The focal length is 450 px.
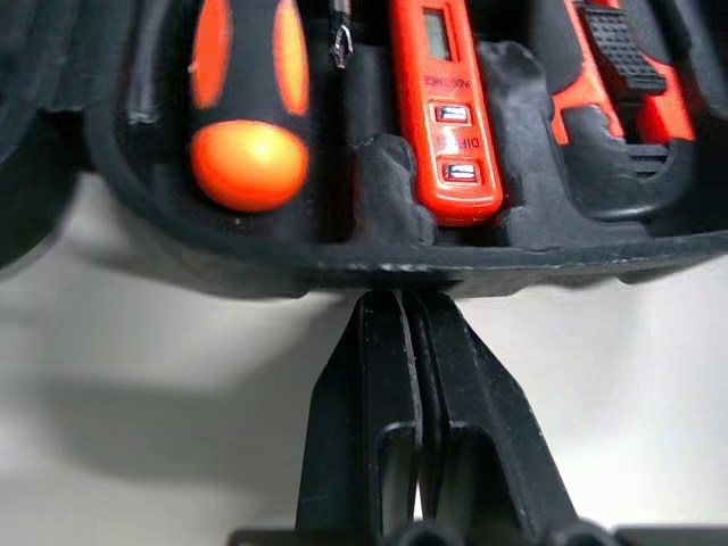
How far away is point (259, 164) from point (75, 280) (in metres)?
0.052

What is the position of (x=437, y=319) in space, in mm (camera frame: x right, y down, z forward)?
(13, 7, 79)

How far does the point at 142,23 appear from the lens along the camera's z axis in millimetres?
98

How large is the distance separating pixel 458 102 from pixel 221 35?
5.5 centimetres

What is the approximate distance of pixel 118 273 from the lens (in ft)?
0.340

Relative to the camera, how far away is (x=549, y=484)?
5.6 centimetres

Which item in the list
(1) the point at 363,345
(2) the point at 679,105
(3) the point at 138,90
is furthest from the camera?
(2) the point at 679,105

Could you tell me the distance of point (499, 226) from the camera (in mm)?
98

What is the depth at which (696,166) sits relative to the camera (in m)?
0.119

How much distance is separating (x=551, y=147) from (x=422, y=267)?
56 mm

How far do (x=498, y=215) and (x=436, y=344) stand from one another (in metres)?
0.042

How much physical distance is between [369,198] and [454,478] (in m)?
0.054

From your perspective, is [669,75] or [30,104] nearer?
[30,104]

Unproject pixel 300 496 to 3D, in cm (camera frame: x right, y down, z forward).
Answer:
(-0.8, 2.6, 5.4)

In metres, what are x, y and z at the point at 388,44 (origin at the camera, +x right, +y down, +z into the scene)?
(0.007, -0.064, 0.122)

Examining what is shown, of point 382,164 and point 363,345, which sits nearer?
point 363,345

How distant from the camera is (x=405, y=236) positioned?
0.087 m

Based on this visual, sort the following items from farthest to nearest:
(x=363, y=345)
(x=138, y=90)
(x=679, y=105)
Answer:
(x=679, y=105) > (x=138, y=90) > (x=363, y=345)

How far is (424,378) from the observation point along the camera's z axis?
0.066m

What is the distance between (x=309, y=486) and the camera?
54 millimetres

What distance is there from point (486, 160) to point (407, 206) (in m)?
0.025

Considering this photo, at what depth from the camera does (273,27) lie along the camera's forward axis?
0.323ft

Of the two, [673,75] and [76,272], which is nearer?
[76,272]
